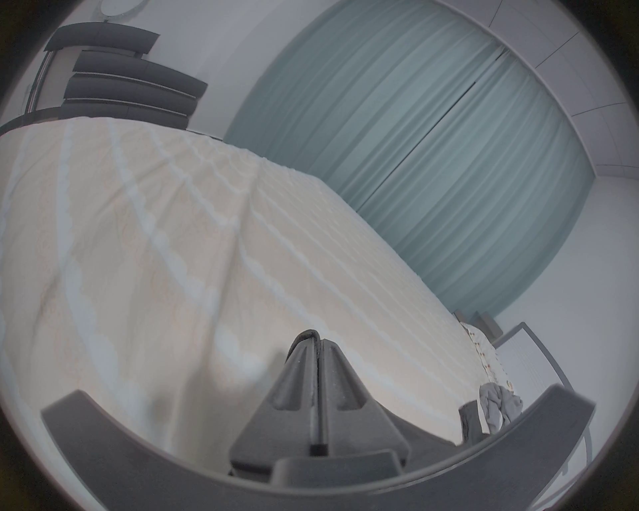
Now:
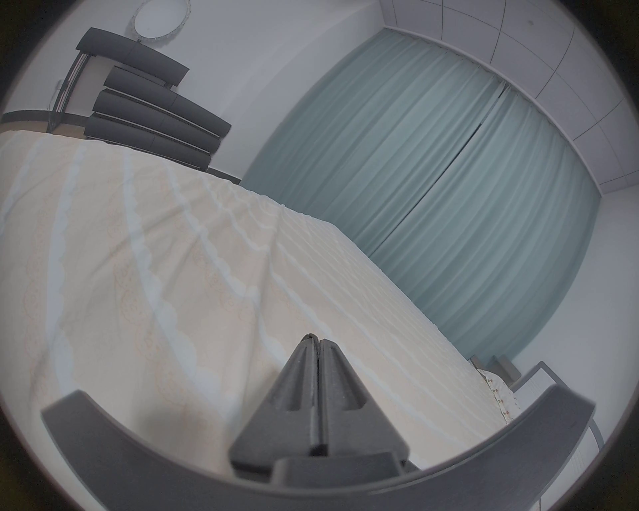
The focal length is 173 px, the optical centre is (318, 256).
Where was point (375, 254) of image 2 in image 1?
[362, 207]
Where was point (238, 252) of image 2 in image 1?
[220, 193]
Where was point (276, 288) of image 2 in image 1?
[256, 222]
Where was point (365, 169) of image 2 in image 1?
[352, 120]
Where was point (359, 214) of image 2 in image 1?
[345, 167]
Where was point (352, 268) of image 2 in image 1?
[335, 215]
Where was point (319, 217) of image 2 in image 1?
[305, 171]
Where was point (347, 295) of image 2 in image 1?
[327, 235]
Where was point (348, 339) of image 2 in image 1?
[325, 268]
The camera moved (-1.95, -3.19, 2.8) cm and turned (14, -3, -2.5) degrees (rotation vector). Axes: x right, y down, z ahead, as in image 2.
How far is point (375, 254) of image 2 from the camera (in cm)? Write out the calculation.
Same point in image 1: (362, 207)
Lens distortion: small
With the camera's turn undone = (362, 207) rotated by (-14, 3, 2.5) degrees = (371, 252)
Shift in x = 371 - 375 = -4 px, too small to triangulate
Estimated depth ≈ 131.7 cm
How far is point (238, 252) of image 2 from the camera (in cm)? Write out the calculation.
Same point in image 1: (220, 193)
Lens distortion: too large to triangulate
Estimated depth ≈ 20.5 cm
